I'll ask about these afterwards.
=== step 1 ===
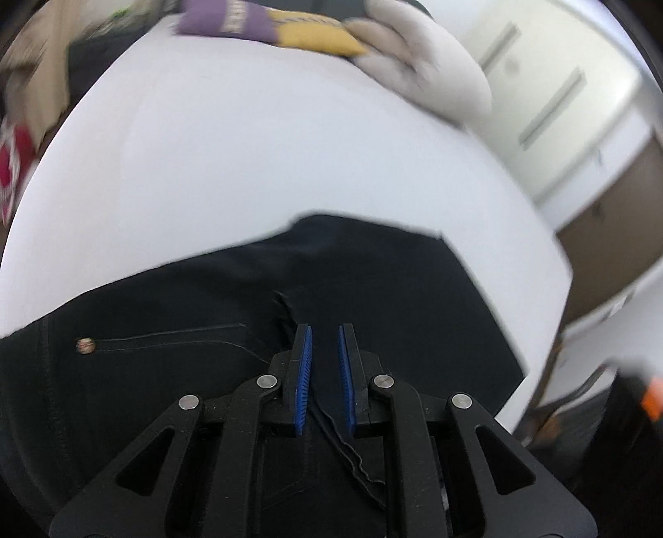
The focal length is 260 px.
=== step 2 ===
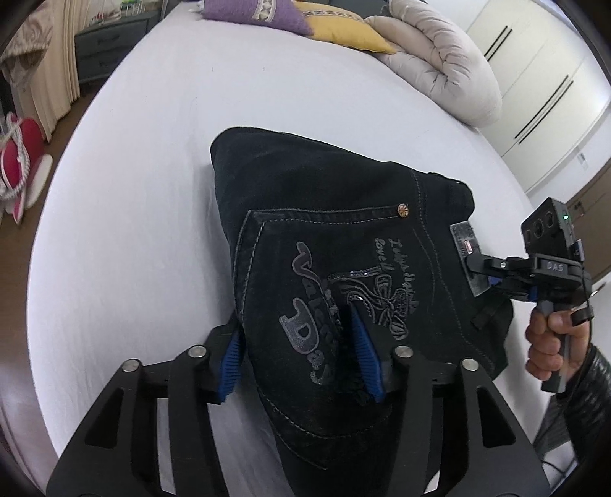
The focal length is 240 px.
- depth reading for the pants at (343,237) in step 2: 152 millimeters.
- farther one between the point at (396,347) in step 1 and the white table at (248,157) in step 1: The white table at (248,157) in step 1.
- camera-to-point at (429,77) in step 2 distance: 718 millimeters.
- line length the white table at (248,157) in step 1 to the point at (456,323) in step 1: 295 millimeters.
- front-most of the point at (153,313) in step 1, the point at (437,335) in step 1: The point at (153,313) in step 1.
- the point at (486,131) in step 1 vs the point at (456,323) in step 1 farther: The point at (486,131) in step 1.
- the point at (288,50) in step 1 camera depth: 643 millimeters.
